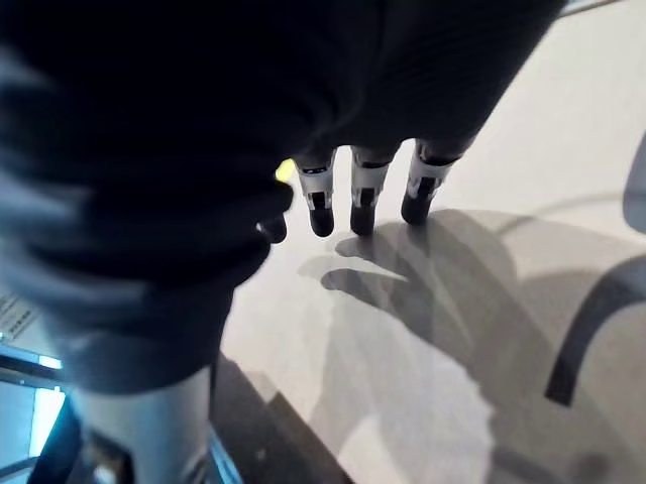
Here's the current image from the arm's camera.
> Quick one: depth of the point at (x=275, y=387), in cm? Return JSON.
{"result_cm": 15.9}
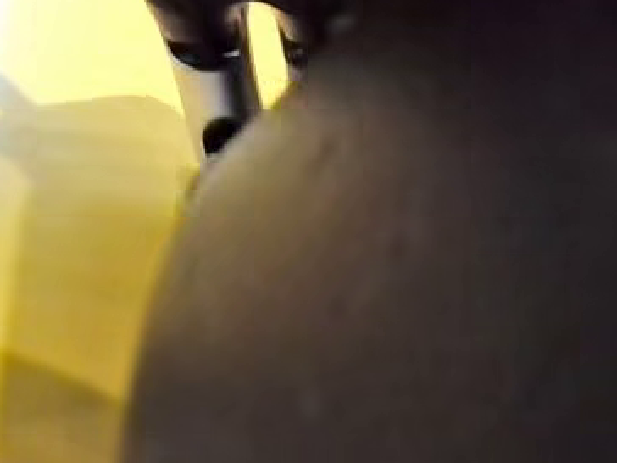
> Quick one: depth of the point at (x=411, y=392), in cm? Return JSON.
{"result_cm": 3.6}
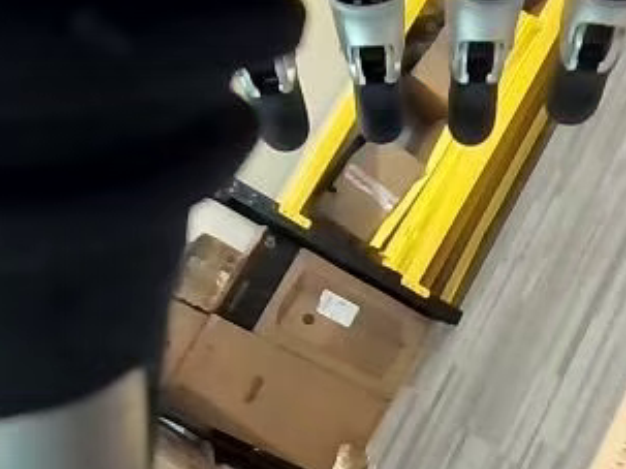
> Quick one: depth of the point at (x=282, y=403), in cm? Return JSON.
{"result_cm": 173.4}
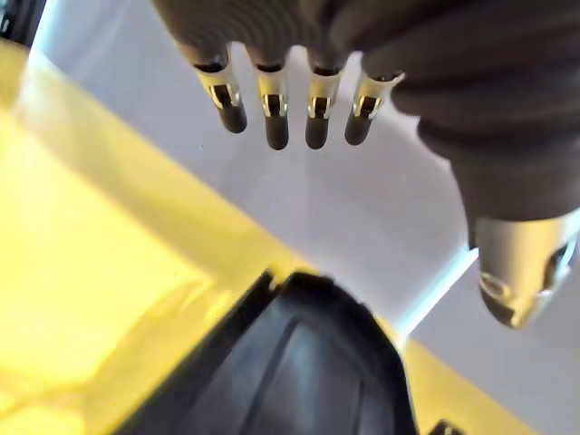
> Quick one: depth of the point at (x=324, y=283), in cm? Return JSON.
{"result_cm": 19.7}
